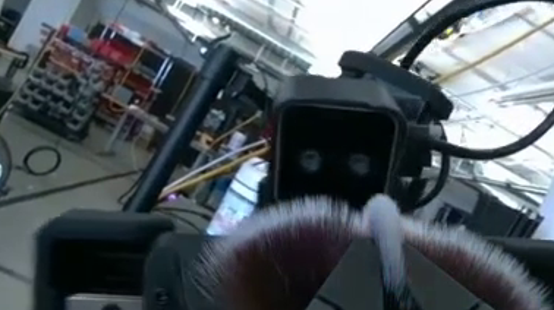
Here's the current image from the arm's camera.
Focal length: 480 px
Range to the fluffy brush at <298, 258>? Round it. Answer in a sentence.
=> The fluffy brush at <298, 258> lies at roughly 12 cm from the camera.
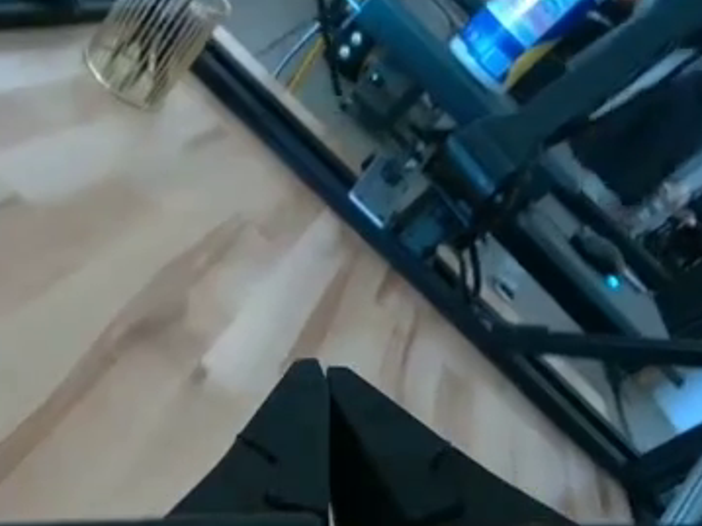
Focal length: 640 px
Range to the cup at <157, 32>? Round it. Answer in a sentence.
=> The cup at <157, 32> lies at roughly 49 cm from the camera.
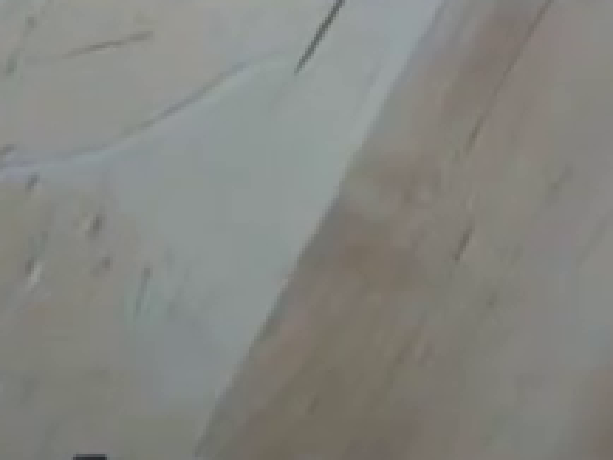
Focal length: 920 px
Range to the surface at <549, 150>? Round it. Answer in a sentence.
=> The surface at <549, 150> lies at roughly 12 cm from the camera.
